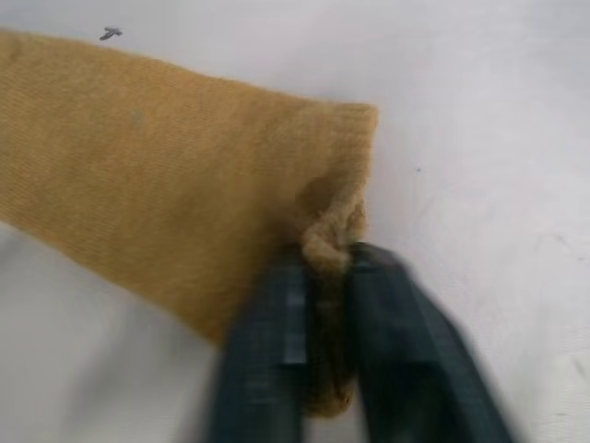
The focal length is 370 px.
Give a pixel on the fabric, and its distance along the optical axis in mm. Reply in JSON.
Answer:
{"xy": [166, 166], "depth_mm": 108}

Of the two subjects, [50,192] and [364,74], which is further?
[364,74]

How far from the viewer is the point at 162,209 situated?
102mm

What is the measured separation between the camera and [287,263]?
0.078 metres

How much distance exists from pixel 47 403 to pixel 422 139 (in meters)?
0.137

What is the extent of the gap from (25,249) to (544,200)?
163 mm

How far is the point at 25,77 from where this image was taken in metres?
0.118

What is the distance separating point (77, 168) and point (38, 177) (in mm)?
12

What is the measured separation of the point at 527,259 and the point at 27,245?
14.9 cm

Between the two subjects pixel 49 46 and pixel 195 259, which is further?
pixel 49 46

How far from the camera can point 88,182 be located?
106 millimetres

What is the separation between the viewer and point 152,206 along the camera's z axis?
10.3 centimetres

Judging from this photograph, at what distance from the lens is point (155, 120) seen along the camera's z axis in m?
0.115

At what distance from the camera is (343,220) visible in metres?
0.090

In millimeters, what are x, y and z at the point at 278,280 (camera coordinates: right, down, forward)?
(-2, 12, 73)

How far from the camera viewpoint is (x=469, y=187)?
121 millimetres

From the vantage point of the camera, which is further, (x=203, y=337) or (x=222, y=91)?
(x=222, y=91)

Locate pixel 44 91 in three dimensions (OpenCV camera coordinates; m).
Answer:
(-0.080, -0.043, 0.117)
